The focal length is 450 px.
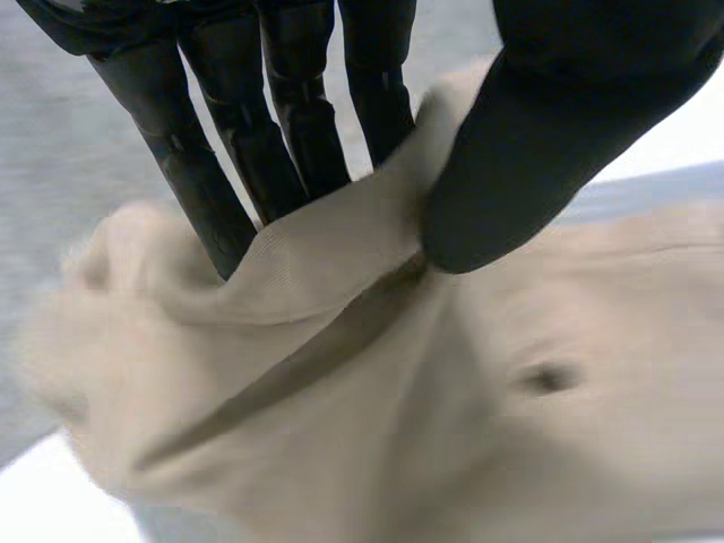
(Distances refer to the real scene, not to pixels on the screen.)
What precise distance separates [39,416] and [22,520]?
179 millimetres

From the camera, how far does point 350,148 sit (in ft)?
2.50

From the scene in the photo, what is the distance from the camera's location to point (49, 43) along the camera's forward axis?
512 mm

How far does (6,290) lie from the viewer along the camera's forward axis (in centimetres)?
48.9

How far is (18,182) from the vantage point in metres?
0.49

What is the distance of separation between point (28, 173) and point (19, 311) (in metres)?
0.16

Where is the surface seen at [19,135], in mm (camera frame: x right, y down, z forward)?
(-387, -158, 496)

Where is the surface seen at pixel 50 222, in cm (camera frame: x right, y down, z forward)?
(-36.4, -6.2, 51.3)

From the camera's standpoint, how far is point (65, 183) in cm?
52.1

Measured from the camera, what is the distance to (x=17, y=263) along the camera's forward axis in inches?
19.50

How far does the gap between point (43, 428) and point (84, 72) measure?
42.4cm

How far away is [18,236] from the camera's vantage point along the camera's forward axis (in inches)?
19.50

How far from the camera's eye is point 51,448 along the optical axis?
0.47 metres

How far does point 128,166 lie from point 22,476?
0.36m
